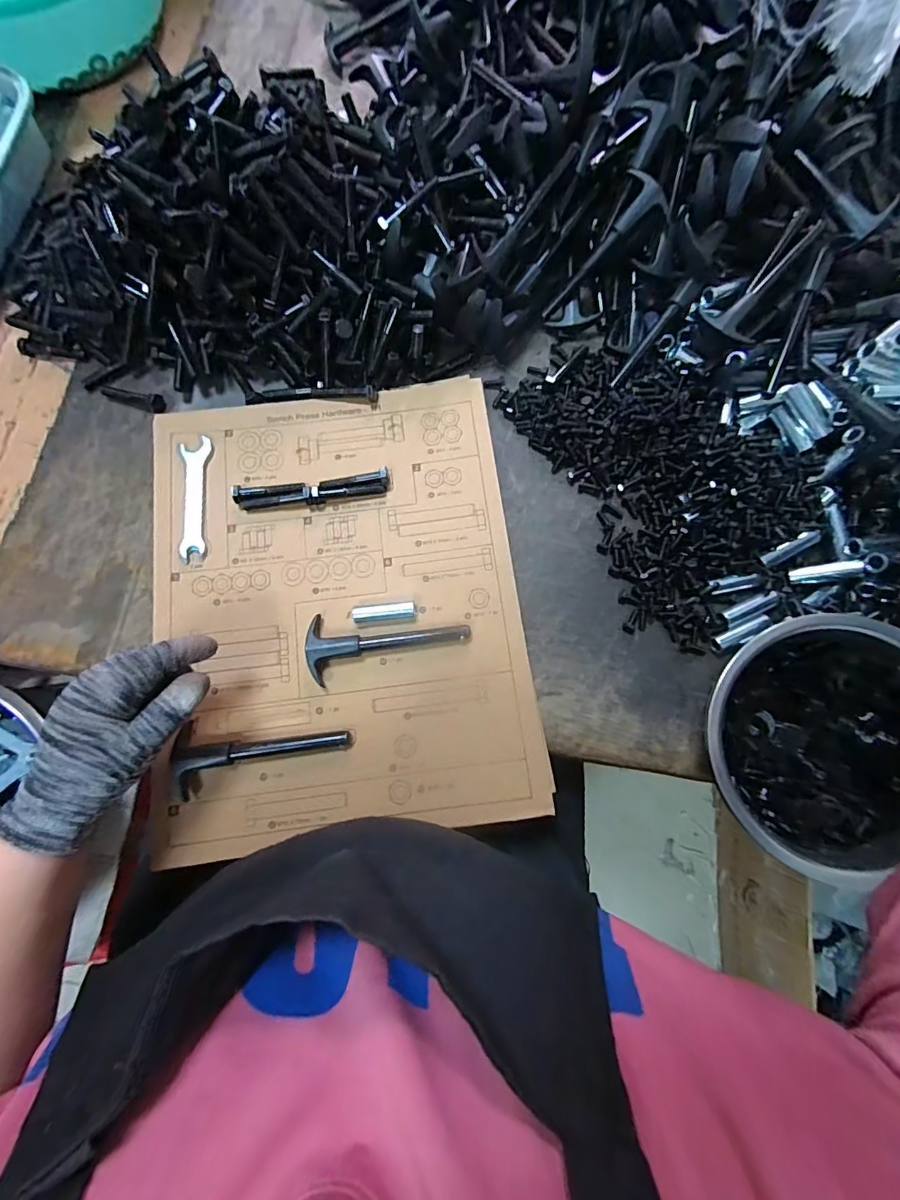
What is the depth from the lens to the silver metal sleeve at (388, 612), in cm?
38.6
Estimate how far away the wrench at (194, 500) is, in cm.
40.5
